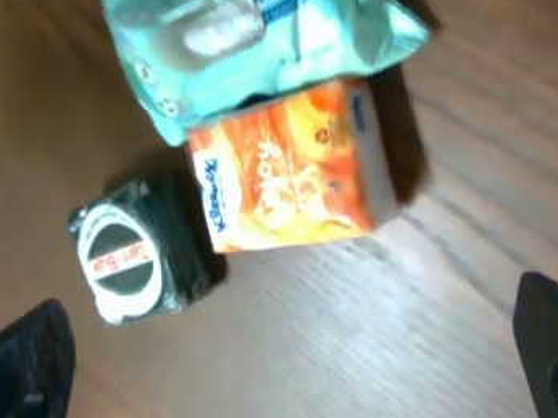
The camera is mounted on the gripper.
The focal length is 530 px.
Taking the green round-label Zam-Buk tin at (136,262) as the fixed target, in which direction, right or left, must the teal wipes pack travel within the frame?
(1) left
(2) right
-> (1) left
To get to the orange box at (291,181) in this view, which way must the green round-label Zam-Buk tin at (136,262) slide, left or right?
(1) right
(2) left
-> (1) right
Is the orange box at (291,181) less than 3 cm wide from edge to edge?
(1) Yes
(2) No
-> (2) No
